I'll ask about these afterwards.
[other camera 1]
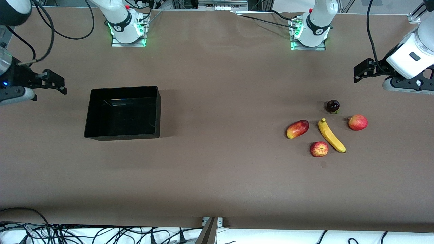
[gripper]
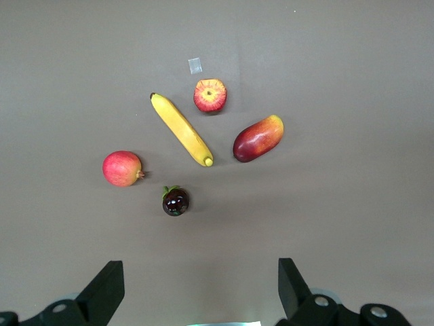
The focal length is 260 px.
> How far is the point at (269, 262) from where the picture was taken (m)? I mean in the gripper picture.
About 0.64 m from the camera.
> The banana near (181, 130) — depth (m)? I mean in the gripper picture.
It's about 0.55 m away.
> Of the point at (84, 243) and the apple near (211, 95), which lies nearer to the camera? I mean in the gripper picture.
the apple near (211, 95)
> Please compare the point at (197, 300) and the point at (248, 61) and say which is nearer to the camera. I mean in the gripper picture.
The point at (248, 61).
